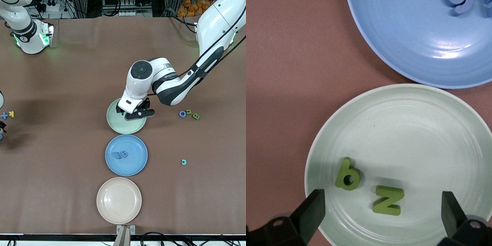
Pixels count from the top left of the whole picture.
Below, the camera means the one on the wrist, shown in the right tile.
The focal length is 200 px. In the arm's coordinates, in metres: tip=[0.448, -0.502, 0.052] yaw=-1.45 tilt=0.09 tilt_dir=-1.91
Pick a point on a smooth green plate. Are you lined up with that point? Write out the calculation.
Smooth green plate: pixel (476, 154)
Where the gripper would land: (382, 175)
Error right in the image ≈ 0.102 m
Error up in the image ≈ 0.022 m
Image right, in the arm's axes = (cos(yaw), sin(yaw)) = (cos(-1.45), sin(-1.45)) = (0.121, -0.993)
Image up, in the arm's axes = (-sin(yaw), cos(yaw)) = (0.993, 0.121)
Move = error right * image right + error up * image up = 0.102 * (0.121, -0.993) + 0.022 * (0.993, 0.121) = (0.034, -0.099) m
New position = tip + move = (0.448, -0.502) + (0.034, -0.099) = (0.482, -0.601) m
Distance to move = sqrt(0.034^2 + (-0.099)^2) = 0.105 m
Lined up (within 0.02 m)? 0.105 >= 0.02, so no
